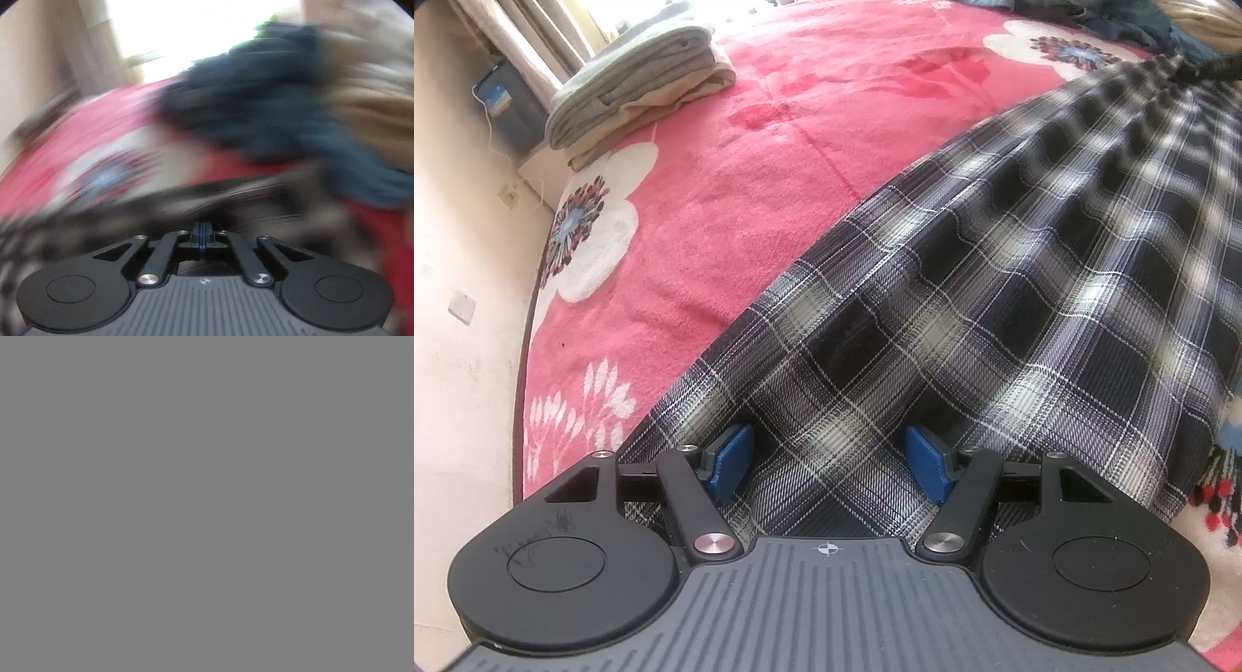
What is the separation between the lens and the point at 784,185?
0.782 feet

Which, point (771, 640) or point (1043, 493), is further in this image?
point (1043, 493)

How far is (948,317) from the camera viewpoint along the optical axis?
15.9 centimetres

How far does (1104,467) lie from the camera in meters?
0.108

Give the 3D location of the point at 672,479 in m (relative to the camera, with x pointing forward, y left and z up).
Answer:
(0.083, 0.037, -0.033)

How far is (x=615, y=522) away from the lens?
0.061 m

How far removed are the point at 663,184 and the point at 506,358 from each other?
957mm

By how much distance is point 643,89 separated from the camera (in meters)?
0.324

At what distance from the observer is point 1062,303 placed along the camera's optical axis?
14.9 cm

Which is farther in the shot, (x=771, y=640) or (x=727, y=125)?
(x=727, y=125)

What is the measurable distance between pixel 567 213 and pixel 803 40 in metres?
0.357

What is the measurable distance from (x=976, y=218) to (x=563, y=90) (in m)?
0.521

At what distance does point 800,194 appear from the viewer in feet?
0.756

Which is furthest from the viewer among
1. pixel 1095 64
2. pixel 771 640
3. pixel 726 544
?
pixel 1095 64

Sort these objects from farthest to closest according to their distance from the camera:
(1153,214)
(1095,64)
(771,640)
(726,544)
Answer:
1. (1095,64)
2. (1153,214)
3. (726,544)
4. (771,640)

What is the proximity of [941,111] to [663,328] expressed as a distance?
24.8 centimetres

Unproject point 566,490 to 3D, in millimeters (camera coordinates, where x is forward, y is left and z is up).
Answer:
(71, 63, -36)

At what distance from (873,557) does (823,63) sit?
0.433m

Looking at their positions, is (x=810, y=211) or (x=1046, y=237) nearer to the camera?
(x=1046, y=237)

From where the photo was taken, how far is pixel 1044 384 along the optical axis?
0.435ft

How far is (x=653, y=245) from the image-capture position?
0.243 meters

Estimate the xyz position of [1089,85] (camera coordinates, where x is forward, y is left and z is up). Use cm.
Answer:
(21.2, -21.4, 21.0)
